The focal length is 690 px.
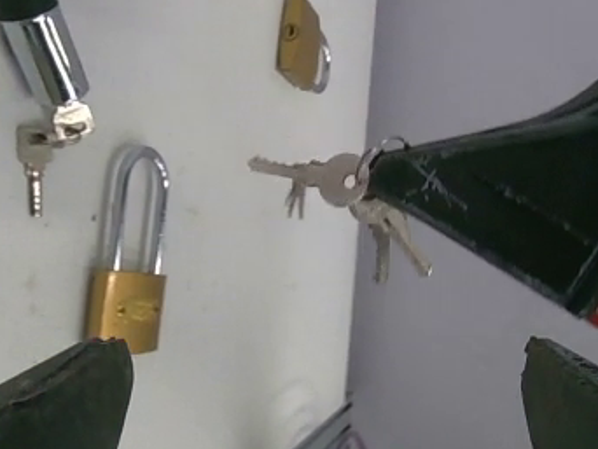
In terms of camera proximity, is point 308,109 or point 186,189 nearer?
point 186,189

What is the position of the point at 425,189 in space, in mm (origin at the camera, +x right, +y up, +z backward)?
(44, 12, -239)

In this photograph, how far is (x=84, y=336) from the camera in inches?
14.11

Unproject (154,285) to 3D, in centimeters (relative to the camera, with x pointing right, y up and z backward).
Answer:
(-8.2, -3.5, -39.3)

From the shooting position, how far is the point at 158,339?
1.317ft

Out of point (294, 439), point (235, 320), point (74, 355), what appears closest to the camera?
point (74, 355)

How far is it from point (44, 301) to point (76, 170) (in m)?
0.066

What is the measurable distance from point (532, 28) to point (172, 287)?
0.572 metres

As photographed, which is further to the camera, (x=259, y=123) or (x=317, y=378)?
(x=317, y=378)

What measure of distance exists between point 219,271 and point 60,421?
386mm

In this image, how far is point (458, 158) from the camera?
9.34 inches

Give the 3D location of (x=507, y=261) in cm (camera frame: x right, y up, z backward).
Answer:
(7.3, -1.3, -23.7)

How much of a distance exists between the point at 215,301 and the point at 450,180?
289 millimetres

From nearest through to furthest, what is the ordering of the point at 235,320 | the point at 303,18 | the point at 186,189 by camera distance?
the point at 186,189
the point at 235,320
the point at 303,18

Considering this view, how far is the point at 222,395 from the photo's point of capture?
51.7 centimetres

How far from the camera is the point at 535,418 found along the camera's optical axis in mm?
132

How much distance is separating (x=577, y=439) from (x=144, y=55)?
33.5cm

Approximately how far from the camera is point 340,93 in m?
0.718

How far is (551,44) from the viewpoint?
2.601 ft

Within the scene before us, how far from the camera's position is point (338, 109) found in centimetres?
71.6

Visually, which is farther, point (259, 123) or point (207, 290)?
point (259, 123)

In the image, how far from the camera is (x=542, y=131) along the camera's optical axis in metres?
0.234

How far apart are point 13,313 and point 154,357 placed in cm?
12.6
